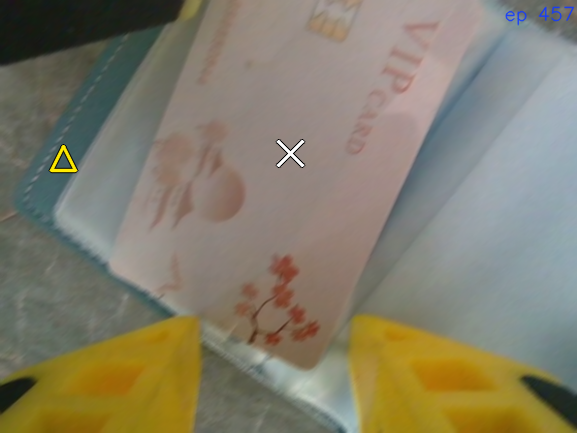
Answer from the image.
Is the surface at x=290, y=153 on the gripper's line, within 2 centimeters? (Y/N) N
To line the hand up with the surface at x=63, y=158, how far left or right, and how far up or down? left by 5.3 centimeters, up by 3.3 centimeters
